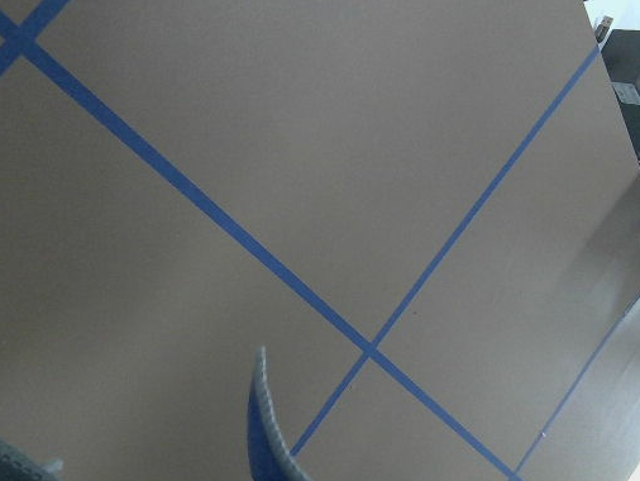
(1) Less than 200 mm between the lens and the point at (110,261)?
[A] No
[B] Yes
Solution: A
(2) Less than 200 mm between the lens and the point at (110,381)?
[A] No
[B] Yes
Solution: A
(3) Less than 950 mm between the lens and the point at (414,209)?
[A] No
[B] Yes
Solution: B
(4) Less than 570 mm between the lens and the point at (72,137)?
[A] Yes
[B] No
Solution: A
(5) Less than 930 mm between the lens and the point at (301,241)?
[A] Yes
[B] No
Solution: A
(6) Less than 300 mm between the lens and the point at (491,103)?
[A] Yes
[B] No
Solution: B
